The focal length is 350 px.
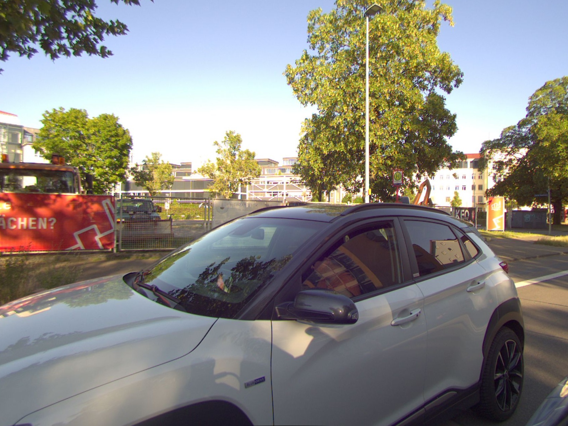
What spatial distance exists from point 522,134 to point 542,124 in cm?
1803

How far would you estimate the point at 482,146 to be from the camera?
40.0 m

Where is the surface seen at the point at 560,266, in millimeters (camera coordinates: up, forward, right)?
(-1568, 10791, 8484)

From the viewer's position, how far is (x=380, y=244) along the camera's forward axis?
11.7 ft

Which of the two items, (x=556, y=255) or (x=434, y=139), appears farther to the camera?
(x=434, y=139)

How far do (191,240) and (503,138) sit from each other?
47612 mm

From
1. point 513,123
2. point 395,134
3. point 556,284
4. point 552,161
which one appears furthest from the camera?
point 513,123

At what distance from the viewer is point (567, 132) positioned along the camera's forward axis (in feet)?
65.6

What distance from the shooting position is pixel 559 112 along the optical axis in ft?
67.1

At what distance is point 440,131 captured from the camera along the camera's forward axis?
1504 cm

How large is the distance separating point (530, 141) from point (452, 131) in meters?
27.6

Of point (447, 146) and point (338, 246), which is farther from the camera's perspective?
point (447, 146)

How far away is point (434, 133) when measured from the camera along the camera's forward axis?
16155mm

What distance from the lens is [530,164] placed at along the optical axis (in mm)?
38405

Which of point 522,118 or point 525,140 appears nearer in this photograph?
point 525,140

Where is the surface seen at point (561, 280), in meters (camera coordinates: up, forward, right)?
(-1.53, 8.26, 6.52)

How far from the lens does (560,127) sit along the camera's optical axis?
2006 cm

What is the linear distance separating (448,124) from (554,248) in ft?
23.9

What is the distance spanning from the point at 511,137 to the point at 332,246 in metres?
43.4

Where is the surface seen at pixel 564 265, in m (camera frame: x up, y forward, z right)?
(-1.58, 11.05, 8.85)

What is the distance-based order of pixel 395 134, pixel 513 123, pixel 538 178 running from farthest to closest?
pixel 513 123 → pixel 538 178 → pixel 395 134

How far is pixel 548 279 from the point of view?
27.9 feet

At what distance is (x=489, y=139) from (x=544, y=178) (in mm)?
7873
